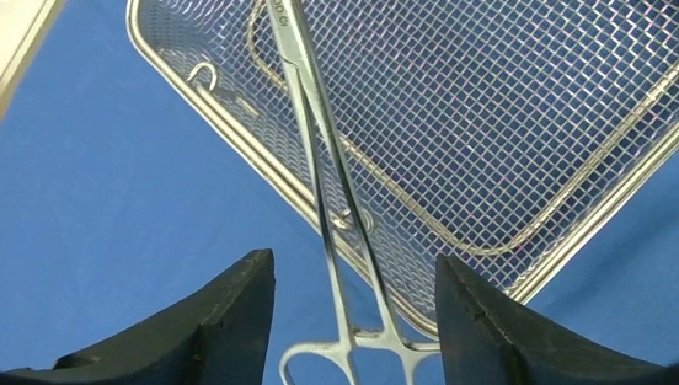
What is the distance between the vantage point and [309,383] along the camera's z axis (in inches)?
12.17

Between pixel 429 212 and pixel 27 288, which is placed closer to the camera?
pixel 429 212

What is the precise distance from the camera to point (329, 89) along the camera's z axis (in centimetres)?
30.6

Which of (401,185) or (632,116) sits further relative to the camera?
(401,185)

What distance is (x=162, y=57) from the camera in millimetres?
279

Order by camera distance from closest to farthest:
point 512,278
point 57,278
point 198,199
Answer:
point 512,278, point 198,199, point 57,278

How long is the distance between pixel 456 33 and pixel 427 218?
9.7 cm

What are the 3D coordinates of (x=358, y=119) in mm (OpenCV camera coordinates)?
(11, -40, 298)

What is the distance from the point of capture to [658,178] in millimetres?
231

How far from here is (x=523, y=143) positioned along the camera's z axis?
258 millimetres

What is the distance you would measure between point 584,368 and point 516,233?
19.8 cm

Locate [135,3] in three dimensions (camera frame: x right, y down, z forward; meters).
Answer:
(-0.106, -0.099, 0.283)

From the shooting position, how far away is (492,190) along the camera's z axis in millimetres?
264

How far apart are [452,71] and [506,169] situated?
2.28 inches

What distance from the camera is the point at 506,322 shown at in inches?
3.66

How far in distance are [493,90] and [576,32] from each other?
46 millimetres

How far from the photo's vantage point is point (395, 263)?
0.805 feet

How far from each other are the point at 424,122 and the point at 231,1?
5.68 inches

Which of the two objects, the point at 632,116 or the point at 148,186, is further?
the point at 148,186

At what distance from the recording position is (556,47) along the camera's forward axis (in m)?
0.252

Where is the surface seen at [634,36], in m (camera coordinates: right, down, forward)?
(0.135, -0.072, 0.238)

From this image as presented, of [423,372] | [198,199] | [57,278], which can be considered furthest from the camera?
[57,278]
